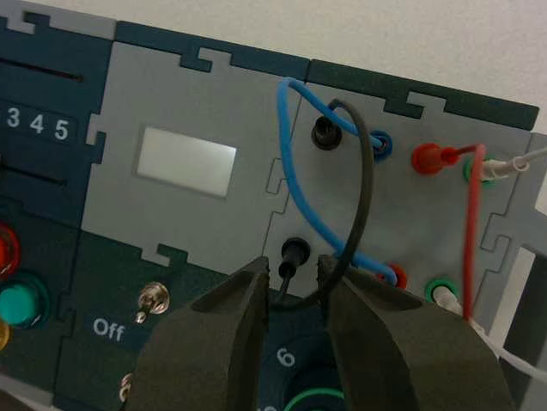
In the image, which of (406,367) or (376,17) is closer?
(406,367)

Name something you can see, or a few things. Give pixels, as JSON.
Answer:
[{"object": "black wire", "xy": [367, 193]}, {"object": "blue wire", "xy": [290, 180]}]

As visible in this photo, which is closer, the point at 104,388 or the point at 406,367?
the point at 406,367

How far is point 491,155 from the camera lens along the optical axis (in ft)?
0.506

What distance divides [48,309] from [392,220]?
18.9 cm

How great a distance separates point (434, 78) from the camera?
0.233 meters

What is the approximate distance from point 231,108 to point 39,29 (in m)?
0.111

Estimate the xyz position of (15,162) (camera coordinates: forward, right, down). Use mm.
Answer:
(195, -140, -23)

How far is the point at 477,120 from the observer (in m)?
0.154

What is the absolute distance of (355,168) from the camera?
0.165m

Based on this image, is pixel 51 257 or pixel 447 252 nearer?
pixel 447 252

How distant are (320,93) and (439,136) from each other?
2.15 inches

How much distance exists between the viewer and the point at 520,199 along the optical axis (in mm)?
154

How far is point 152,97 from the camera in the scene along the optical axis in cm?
17.9

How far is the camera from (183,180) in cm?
18.0

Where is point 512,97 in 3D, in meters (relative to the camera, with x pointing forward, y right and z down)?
(0.226, 0.148, -0.067)

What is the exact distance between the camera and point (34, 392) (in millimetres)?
208

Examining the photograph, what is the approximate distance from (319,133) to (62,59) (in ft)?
0.449
